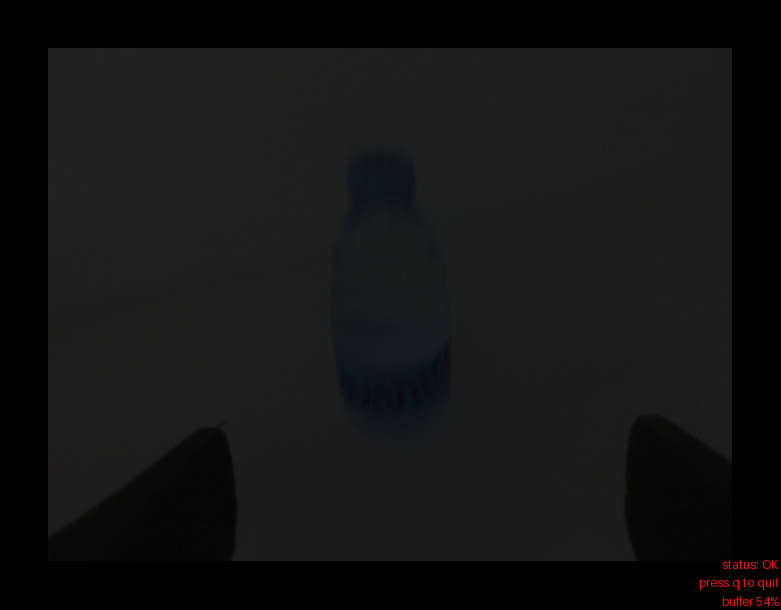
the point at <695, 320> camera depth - 45.4 cm
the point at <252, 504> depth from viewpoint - 34.4 cm
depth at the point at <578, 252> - 54.1 cm
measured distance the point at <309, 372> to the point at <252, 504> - 10.8 cm
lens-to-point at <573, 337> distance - 44.5 cm
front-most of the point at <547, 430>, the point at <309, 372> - The point at <547, 430>
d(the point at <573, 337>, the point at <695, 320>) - 9.1 cm
